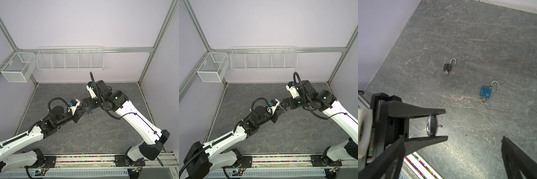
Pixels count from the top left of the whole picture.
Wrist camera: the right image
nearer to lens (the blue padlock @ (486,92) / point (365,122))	point (365,122)
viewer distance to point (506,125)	13.6 inches
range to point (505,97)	14.3 inches
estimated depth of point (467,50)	17.6 inches
